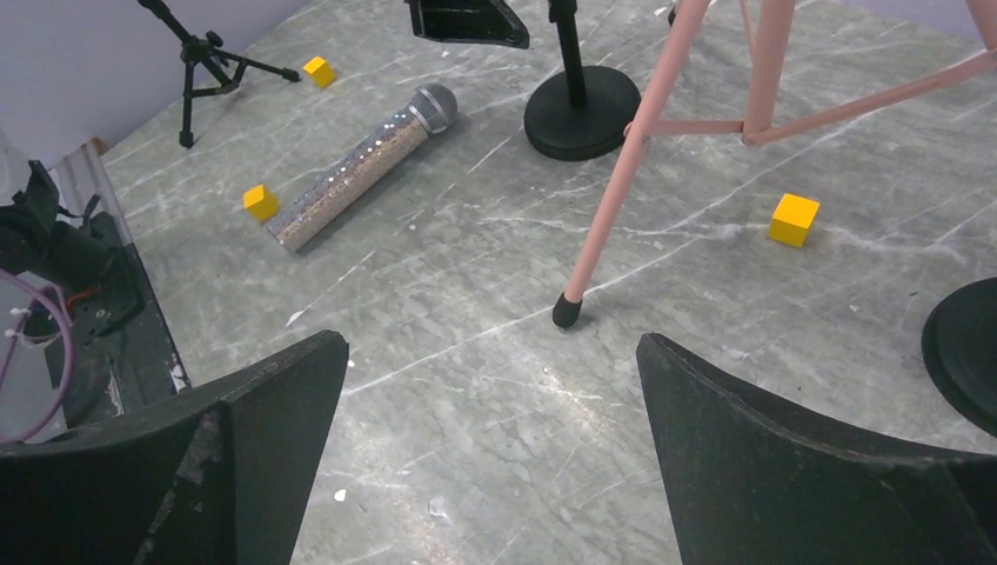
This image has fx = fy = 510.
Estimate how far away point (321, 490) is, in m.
0.39
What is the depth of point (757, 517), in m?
0.08
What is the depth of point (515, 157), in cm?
50.6
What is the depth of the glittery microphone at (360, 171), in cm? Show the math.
Actual size ≈ 23.0 cm
Edge pixels: (279, 243), (451, 91)
Size in pixels = √((451 − 279)² + (243 − 91)²) = 230 px
Distance from the camera = focal length × actual size / size in pixels = 510 × 23.0 / 230 = 51.0 cm
